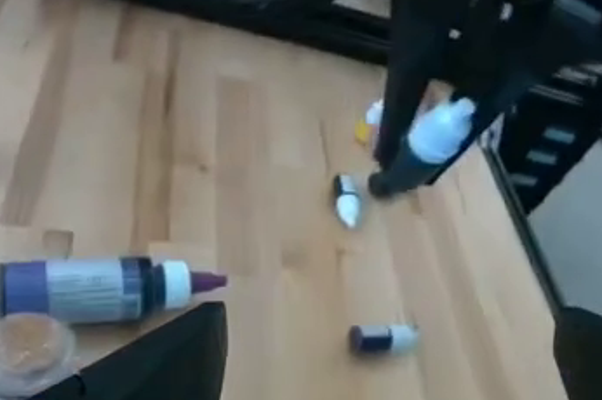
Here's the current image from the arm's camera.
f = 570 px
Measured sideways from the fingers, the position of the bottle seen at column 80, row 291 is 14.6 centimetres left.
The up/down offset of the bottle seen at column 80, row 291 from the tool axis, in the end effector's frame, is 7.4 centimetres down.
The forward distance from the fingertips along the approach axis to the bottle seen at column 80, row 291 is 16.5 centimetres.
